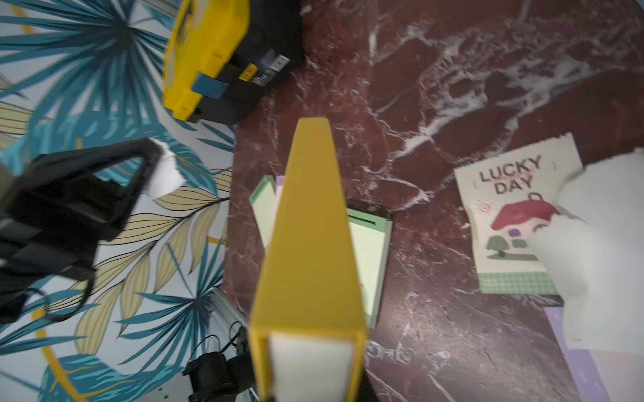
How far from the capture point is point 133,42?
1.800 ft

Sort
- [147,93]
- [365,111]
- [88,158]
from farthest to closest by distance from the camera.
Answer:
[147,93]
[365,111]
[88,158]

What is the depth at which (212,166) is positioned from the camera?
70.2cm

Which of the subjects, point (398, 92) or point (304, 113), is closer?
point (398, 92)

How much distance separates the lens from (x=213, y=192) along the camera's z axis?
0.71 meters

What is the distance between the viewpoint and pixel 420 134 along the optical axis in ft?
0.94

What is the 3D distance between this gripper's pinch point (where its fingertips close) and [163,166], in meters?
0.19

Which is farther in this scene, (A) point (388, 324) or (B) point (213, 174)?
(B) point (213, 174)

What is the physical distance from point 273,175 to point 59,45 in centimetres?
50.5

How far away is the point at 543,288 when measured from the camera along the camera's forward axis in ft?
0.65

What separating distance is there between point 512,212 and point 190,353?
88.8 centimetres

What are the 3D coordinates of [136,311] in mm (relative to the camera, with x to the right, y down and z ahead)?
(-482, 285, 604)

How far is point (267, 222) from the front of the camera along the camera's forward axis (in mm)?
506

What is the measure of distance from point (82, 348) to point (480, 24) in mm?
944

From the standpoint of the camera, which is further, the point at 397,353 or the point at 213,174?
the point at 213,174

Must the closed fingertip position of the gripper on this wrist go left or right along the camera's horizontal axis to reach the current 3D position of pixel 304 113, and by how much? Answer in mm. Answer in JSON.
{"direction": "left", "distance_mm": 25}

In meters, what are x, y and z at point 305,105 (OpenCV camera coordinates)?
(-0.022, -0.172, 0.451)

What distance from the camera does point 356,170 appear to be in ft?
1.16

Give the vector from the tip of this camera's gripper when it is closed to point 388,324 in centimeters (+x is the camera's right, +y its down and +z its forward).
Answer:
(9.7, 10.9, 21.0)

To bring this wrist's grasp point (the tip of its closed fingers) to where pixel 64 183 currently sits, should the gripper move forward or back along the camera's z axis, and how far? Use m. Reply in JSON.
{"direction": "forward", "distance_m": 0.069}

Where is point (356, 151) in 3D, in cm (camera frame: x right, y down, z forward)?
(6.4, -6.8, 35.6)

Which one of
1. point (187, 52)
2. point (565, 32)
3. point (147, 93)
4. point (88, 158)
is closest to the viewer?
point (88, 158)

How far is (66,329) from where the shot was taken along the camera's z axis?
51.7 cm

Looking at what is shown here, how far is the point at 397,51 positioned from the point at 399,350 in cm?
37.6

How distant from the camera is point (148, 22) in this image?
0.56m

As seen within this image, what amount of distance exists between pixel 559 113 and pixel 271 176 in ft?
1.46

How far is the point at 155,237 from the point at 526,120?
77.5 centimetres
